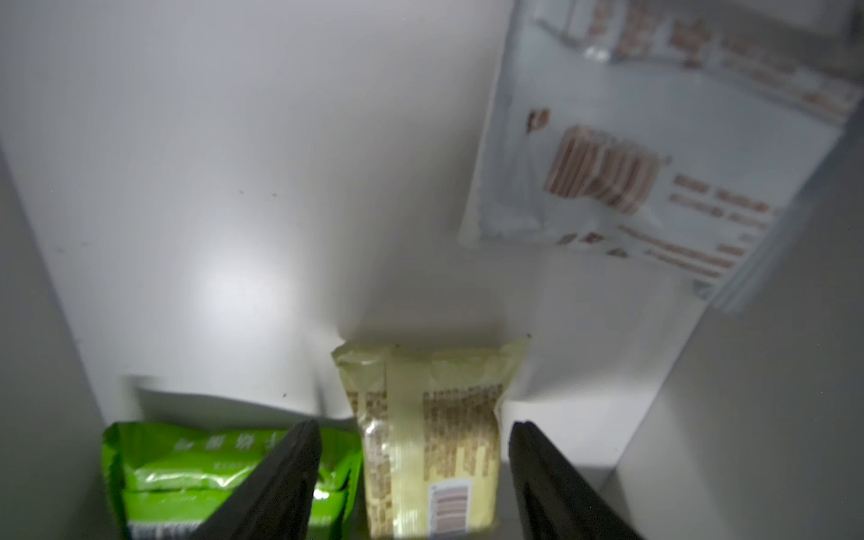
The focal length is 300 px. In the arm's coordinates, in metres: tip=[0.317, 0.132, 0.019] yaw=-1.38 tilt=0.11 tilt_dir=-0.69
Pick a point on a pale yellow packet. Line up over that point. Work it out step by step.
Pale yellow packet: at (435, 373)
Spot straight below the gripper: (420, 436)
Offset right in the image ≈ 0.003 m
Offset up in the image ≈ 0.028 m
Image right, in the arm's axes = (cos(yaw), sin(yaw)) = (cos(-1.38), sin(-1.38)) = (0.190, -0.982)
Image up, in the arm's axes = (-sin(yaw), cos(yaw)) = (0.982, 0.190)
Move = offset right × image right + offset up × image up = 0.003 × (0.190, -0.982) + 0.028 × (0.982, 0.190) = (0.028, 0.002) m
Goal = tip + move = (0.317, 0.132) + (0.028, 0.002) = (0.345, 0.134) m
Distance to move = √(0.028² + 0.002²) = 0.028 m
Lined up before the move (within 0.02 m)? 0.028 ≥ 0.02, so no
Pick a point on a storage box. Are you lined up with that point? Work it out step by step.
Storage box: at (233, 188)
Spot straight below the gripper: (420, 436)
Offset right in the image ≈ -0.044 m
Offset up in the image ≈ 0.072 m
Image right, in the arm's axes = (cos(yaw), sin(yaw)) = (cos(-1.38), sin(-1.38)) = (0.190, -0.982)
Image up, in the arm's axes = (-sin(yaw), cos(yaw)) = (0.982, 0.190)
Move = offset right × image right + offset up × image up = -0.044 × (0.190, -0.982) + 0.072 × (0.982, 0.190) = (0.062, 0.057) m
Goal = tip + move = (0.317, 0.132) + (0.062, 0.057) = (0.379, 0.189) m
Distance to move = √(0.062² + 0.057²) = 0.084 m
Lined up (within 0.02 m)? 0.084 ≥ 0.02, so no
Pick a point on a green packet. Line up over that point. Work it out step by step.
Green packet: at (187, 463)
Spot straight below the gripper: (420, 436)
Offset right in the image ≈ -0.068 m
Offset up in the image ≈ 0.000 m
Image right, in the arm's axes = (cos(yaw), sin(yaw)) = (cos(-1.38), sin(-1.38)) = (0.190, -0.982)
Image up, in the arm's axes = (-sin(yaw), cos(yaw)) = (0.982, 0.190)
Move = offset right × image right + offset up × image up = -0.068 × (0.190, -0.982) + 0.000 × (0.982, 0.190) = (-0.013, 0.067) m
Goal = tip + move = (0.317, 0.132) + (-0.013, 0.067) = (0.304, 0.199) m
Distance to move = √((-0.013)² + 0.067²) = 0.068 m
Lined up before the move (within 0.02 m)? 0.068 ≥ 0.02, so no
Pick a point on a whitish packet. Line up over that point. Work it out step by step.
Whitish packet: at (630, 164)
Spot straight below the gripper: (420, 436)
Offset right in the image ≈ 0.040 m
Offset up in the image ≈ 0.078 m
Image right, in the arm's axes = (cos(yaw), sin(yaw)) = (cos(-1.38), sin(-1.38)) = (0.190, -0.982)
Image up, in the arm's axes = (-sin(yaw), cos(yaw)) = (0.982, 0.190)
Move = offset right × image right + offset up × image up = 0.040 × (0.190, -0.982) + 0.078 × (0.982, 0.190) = (0.084, -0.024) m
Goal = tip + move = (0.317, 0.132) + (0.084, -0.024) = (0.401, 0.108) m
Distance to move = √(0.084² + (-0.024)²) = 0.087 m
Lined up before the move (within 0.02 m)? 0.087 ≥ 0.02, so no
